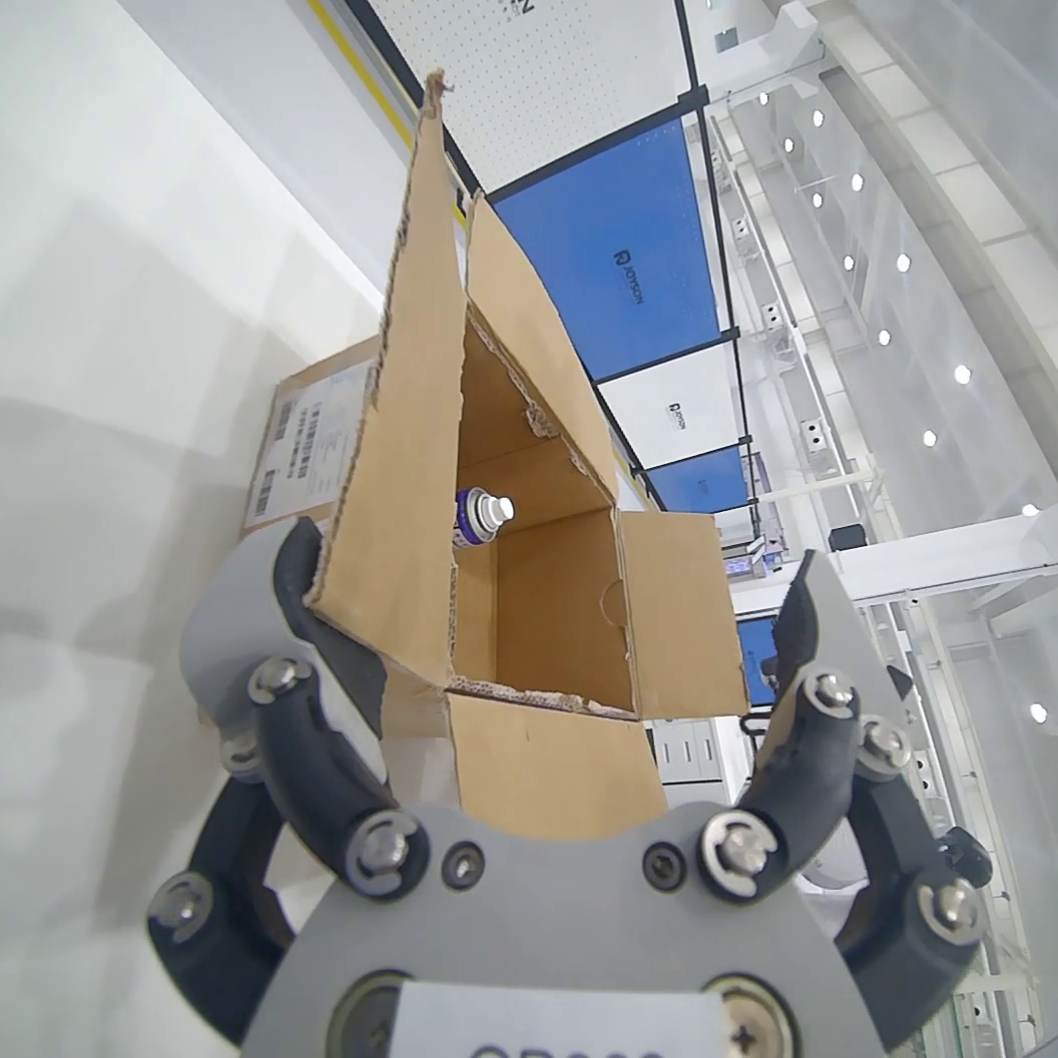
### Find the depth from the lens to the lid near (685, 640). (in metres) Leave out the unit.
0.501

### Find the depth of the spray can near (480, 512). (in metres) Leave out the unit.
0.377

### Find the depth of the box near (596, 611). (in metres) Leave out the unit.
0.521

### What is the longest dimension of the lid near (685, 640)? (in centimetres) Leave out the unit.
22.1

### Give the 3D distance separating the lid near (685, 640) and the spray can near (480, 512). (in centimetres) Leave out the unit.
26.3

